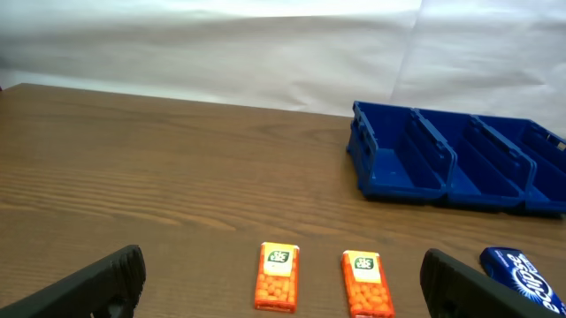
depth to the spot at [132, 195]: 352 mm
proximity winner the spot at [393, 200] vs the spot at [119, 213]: the spot at [119, 213]
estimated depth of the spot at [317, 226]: 334 mm
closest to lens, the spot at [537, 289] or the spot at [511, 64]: the spot at [537, 289]
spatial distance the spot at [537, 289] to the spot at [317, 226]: 206 mm
